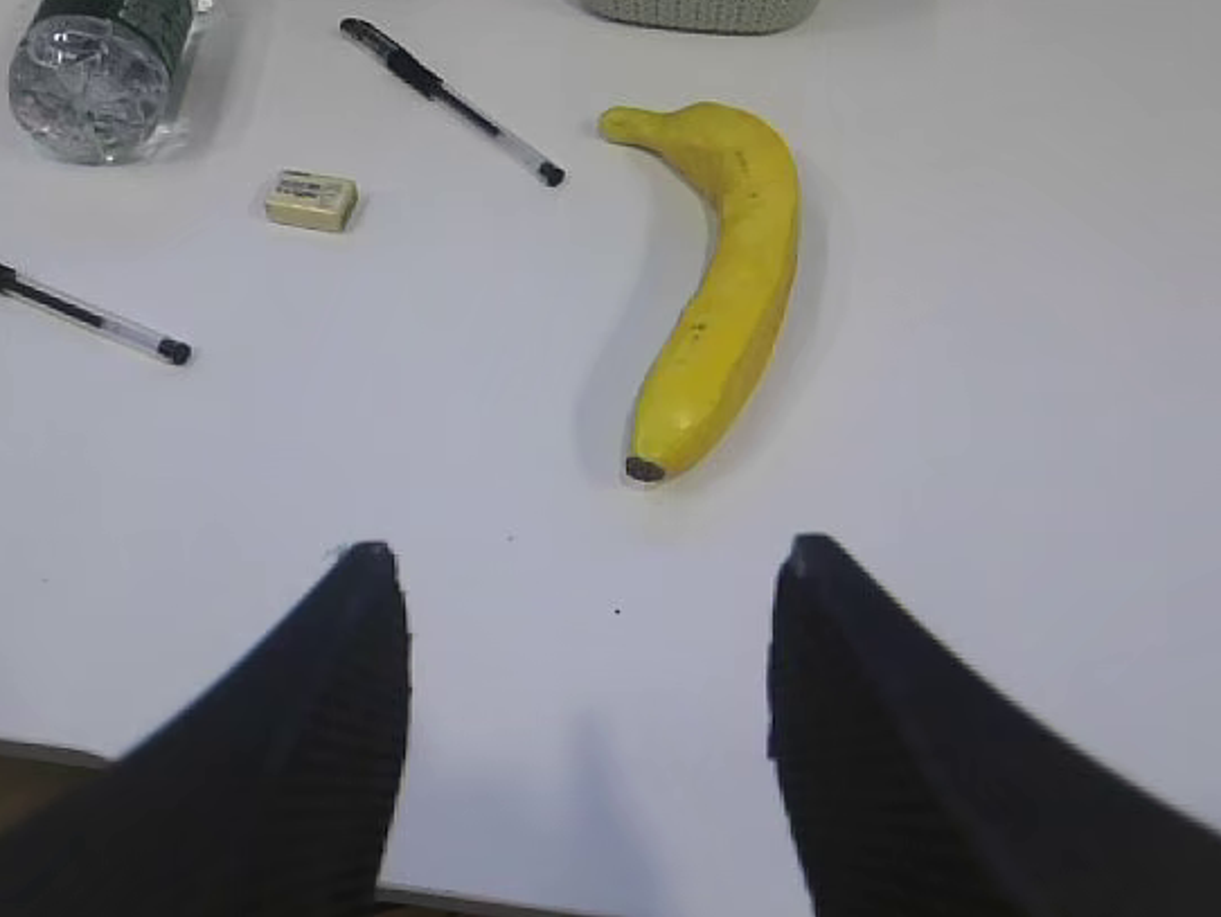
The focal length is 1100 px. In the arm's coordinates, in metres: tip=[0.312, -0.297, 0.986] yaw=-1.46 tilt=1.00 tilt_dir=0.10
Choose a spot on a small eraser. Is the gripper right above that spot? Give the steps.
Small eraser: at (316, 201)
Where the gripper would land: (559, 867)
Error right in the picture ≈ -0.101 m
Error up in the picture ≈ 0.253 m
Picture right, in the arm's axes = (cos(yaw), sin(yaw)) = (cos(-1.46), sin(-1.46)) = (0.111, -0.994)
Picture up, in the arm's axes = (-sin(yaw), cos(yaw)) = (0.994, 0.111)
Move = error right × picture right + error up × picture up = -0.101 × (0.111, -0.994) + 0.253 × (0.994, 0.111) = (0.240, 0.128) m
Target = tip + move = (0.312, -0.297) + (0.240, 0.128) = (0.552, -0.169) m
Length of the move = √(0.240² + 0.128²) = 0.272 m
Lined up (within 0.02 m)? 0.272 ≥ 0.02, so no
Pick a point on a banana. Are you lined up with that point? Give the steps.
Banana: at (722, 149)
Where the gripper would land: (559, 867)
Error right in the picture ≈ 0.064 m
Error up in the picture ≈ 0.262 m
Picture right, in the arm's axes = (cos(yaw), sin(yaw)) = (cos(-1.46), sin(-1.46)) = (0.111, -0.994)
Picture up, in the arm's axes = (-sin(yaw), cos(yaw)) = (0.994, 0.111)
Move = error right × picture right + error up × picture up = 0.064 × (0.111, -0.994) + 0.262 × (0.994, 0.111) = (0.268, -0.035) m
Target = tip + move = (0.312, -0.297) + (0.268, -0.035) = (0.580, -0.332) m
Length of the move = √(0.268² + (-0.035)²) = 0.270 m
Lined up (within 0.02 m)? 0.270 ≥ 0.02, so no
